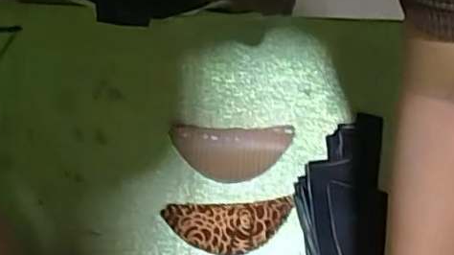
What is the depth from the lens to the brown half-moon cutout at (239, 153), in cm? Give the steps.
Edge pixels: (170, 137), (293, 139)
Physical size across the view ≈ 12.1 cm
Size in pixels = sqrt((293 - 170)^2 + (139 - 137)^2) = 123 px
Focal length ≈ 570 px
Depth = focal length * physical size / size in pixels = 570 * 12.1 / 123 = 56.1 cm
